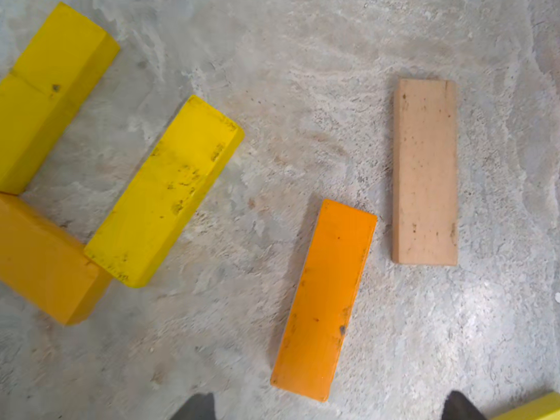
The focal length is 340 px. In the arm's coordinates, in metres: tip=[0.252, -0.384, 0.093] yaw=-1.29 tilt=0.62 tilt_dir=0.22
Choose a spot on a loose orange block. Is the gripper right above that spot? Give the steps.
Loose orange block: at (324, 302)
Spot straight below the gripper: (321, 345)
Gap right in the image ≈ 0.001 m
Gap up in the image ≈ 0.018 m
Image right, in the arm's axes = (cos(yaw), sin(yaw)) = (cos(-1.29), sin(-1.29)) = (0.277, -0.961)
Image up, in the arm's axes = (-sin(yaw), cos(yaw)) = (0.961, 0.277)
Move = gap right × image right + gap up × image up = 0.001 × (0.277, -0.961) + 0.018 × (0.961, 0.277) = (0.018, 0.004) m
Target = tip + move = (0.252, -0.384) + (0.018, 0.004) = (0.270, -0.380) m
Length of the move = √(0.018² + 0.004²) = 0.018 m
Lined up (within 0.02 m)? 0.018 < 0.02, so yes
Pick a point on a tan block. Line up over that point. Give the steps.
Tan block: at (426, 173)
Spot straight below the gripper: (321, 345)
Gap right in the image ≈ 0.051 m
Gap up in the image ≈ 0.077 m
Image right, in the arm's axes = (cos(yaw), sin(yaw)) = (cos(-1.29), sin(-1.29)) = (0.277, -0.961)
Image up, in the arm's axes = (-sin(yaw), cos(yaw)) = (0.961, 0.277)
Move = gap right × image right + gap up × image up = 0.051 × (0.277, -0.961) + 0.077 × (0.961, 0.277) = (0.088, -0.028) m
Target = tip + move = (0.252, -0.384) + (0.088, -0.028) = (0.340, -0.412) m
Length of the move = √(0.088² + (-0.028)²) = 0.092 m
Lined up before the move (within 0.02 m)? 0.092 ≥ 0.02, so no
